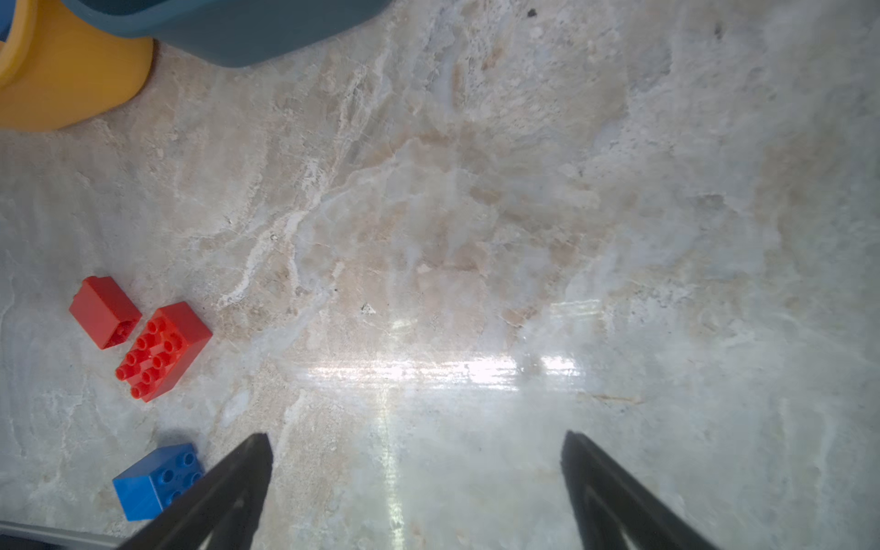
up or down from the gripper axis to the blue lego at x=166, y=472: down
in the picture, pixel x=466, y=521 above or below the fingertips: below
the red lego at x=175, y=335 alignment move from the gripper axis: 157 millimetres left, 37 millimetres down
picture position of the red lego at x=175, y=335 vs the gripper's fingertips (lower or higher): higher
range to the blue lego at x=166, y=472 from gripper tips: 234 millimetres
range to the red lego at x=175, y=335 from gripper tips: 192 millimetres
